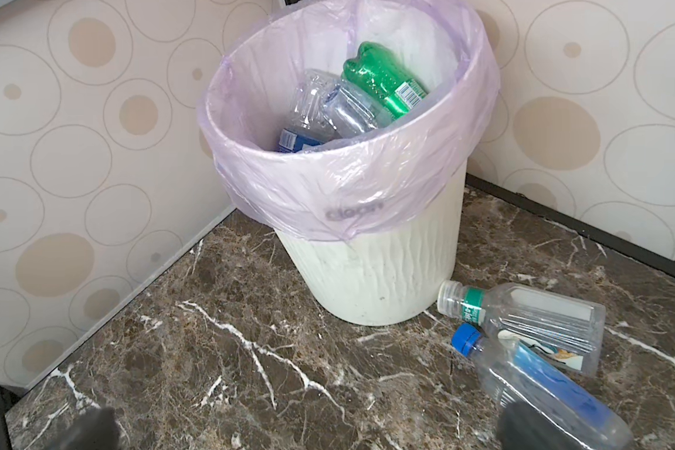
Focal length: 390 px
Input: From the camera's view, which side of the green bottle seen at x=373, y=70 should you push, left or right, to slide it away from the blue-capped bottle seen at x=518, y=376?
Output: Right
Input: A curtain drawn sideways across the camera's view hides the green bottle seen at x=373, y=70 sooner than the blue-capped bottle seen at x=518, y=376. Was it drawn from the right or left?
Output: Left
